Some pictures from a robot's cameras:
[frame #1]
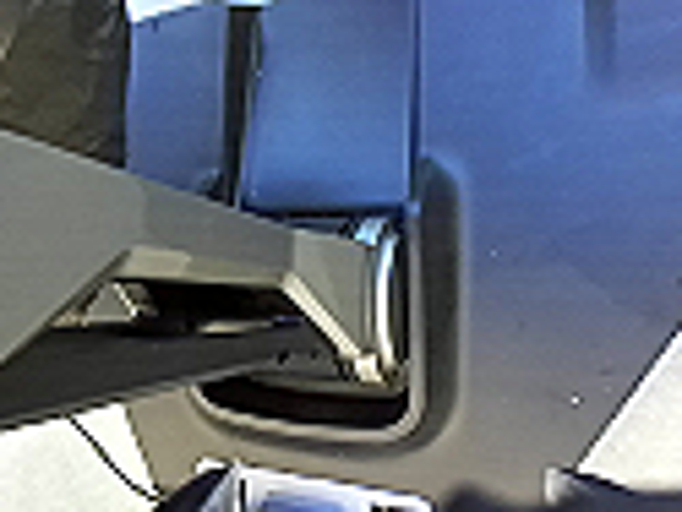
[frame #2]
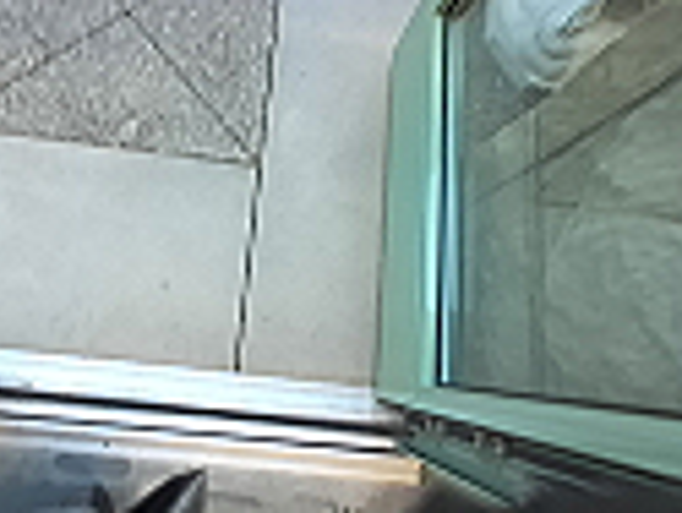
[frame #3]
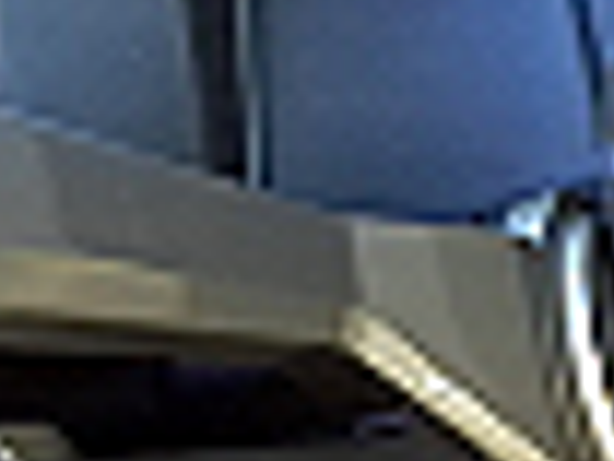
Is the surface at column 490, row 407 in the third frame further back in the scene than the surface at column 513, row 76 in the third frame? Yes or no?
No
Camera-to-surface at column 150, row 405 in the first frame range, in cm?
50 centimeters
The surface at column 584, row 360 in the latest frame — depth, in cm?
31 centimeters
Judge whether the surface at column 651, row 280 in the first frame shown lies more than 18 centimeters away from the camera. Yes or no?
Yes
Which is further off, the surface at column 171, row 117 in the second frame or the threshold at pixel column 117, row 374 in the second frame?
The surface at column 171, row 117 in the second frame
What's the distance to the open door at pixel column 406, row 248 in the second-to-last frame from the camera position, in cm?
91 centimeters
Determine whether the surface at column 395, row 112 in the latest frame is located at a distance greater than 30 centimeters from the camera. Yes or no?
Yes
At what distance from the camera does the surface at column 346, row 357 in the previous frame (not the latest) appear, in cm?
105 centimeters
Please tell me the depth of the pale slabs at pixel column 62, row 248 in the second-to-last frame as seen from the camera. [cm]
98 centimeters
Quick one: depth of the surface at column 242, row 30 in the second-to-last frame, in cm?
117 centimeters
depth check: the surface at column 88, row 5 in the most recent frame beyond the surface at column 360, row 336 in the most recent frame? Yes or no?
Yes
